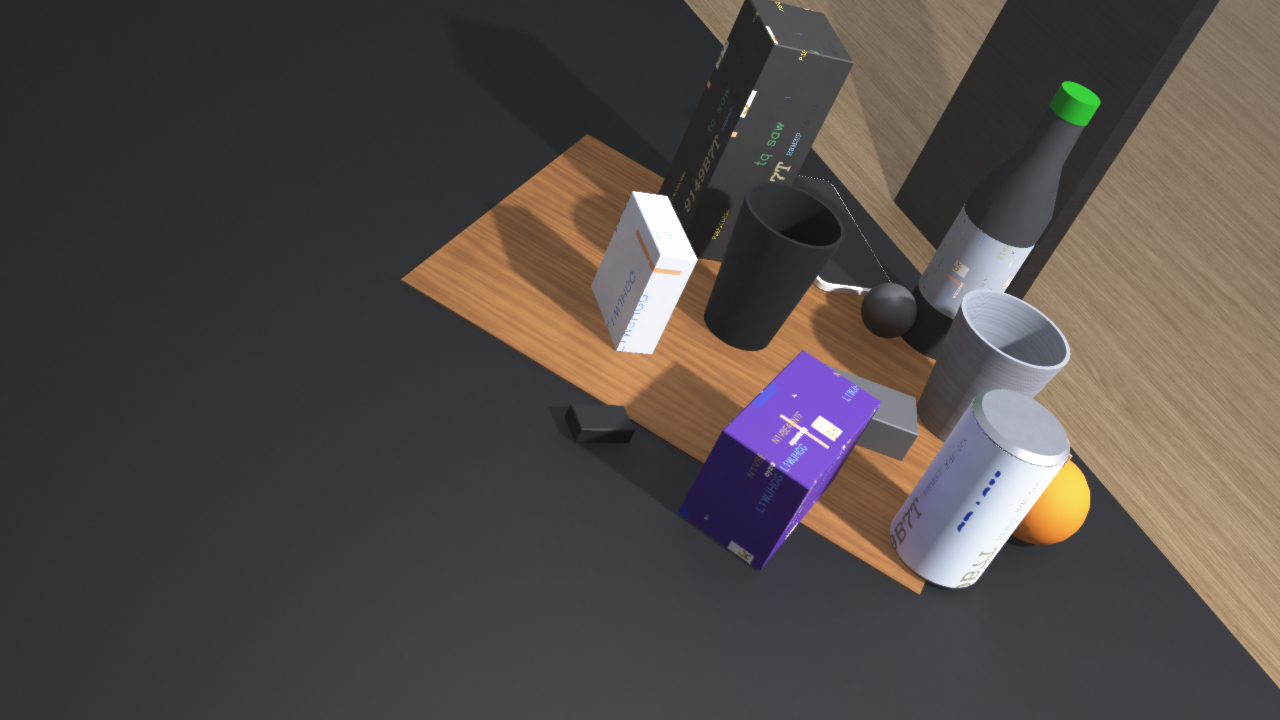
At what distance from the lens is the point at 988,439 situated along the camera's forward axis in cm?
89.4

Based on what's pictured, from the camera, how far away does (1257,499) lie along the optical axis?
243.2cm

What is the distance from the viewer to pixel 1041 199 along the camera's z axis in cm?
108.2

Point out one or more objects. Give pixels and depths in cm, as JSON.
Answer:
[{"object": "bottle", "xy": [999, 220], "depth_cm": 109.0}]

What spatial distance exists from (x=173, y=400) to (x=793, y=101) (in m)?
0.484

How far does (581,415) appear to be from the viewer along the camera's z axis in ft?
3.092

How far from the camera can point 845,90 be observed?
3.056 meters

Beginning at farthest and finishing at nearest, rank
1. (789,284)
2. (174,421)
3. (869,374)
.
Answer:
(869,374)
(789,284)
(174,421)

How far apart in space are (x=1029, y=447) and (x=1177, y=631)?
22.5 centimetres

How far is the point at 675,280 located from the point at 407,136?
0.272m

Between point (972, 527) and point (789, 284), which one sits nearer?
point (972, 527)

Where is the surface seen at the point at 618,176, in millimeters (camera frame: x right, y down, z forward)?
(-17, -148, 1202)

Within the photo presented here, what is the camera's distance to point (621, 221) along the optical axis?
3.393 ft

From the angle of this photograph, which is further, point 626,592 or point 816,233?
point 816,233

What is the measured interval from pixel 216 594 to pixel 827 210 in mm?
516

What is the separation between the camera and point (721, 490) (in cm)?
89.9

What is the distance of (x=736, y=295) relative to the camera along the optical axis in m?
1.054

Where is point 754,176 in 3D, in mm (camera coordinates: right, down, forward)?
(85, -136, 1110)
